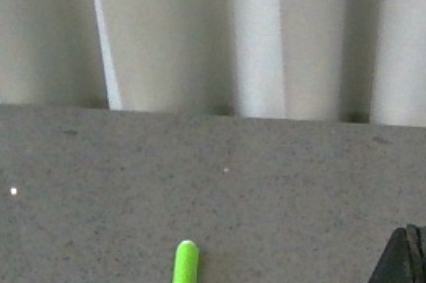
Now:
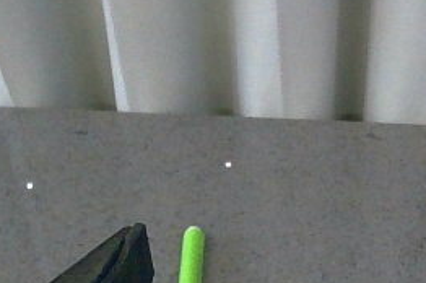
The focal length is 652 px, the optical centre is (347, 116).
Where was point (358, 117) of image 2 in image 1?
[365, 118]
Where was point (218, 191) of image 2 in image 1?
[215, 199]
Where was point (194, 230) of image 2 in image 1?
[188, 244]
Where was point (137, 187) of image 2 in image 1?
[128, 194]
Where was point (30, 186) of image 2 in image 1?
[14, 191]
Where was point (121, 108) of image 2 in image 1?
[113, 105]
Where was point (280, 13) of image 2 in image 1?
[283, 9]
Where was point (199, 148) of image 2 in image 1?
[195, 151]
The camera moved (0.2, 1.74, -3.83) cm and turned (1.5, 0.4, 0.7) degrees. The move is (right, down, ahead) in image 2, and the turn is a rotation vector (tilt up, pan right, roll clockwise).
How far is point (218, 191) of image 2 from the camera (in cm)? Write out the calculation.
Match in image 1: (215, 199)
Lens distortion: small
Without the rotation = (215, 199) rotated by (-1.5, -0.4, -0.7) degrees = (211, 218)
Shift in y = 218 - 191 = 27 px
Pixels from centre = 218 - 116 = 102 px
Depth = (focal length * move down - pixels from centre * move ahead) / shift = (652 * 1.74 - 102 * (-3.83)) / 27 = (1134.48 - (-390.66)) / 27 = 1525.14 / 27 = 56.5 cm
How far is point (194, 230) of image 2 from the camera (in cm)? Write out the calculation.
Match in image 1: (188, 244)
Lens distortion: small
Without the rotation = (188, 244) rotated by (-1.5, -0.4, -0.7) degrees = (184, 264)
Shift in y = 264 - 230 = 34 px
Pixels from centre = 264 - 116 = 148 px
Depth = (focal length * move down - pixels from centre * move ahead) / shift = (652 * 1.74 - 148 * (-3.83)) / 34 = (1134.48 - (-566.84)) / 34 = 1701.32 / 34 = 50.0 cm
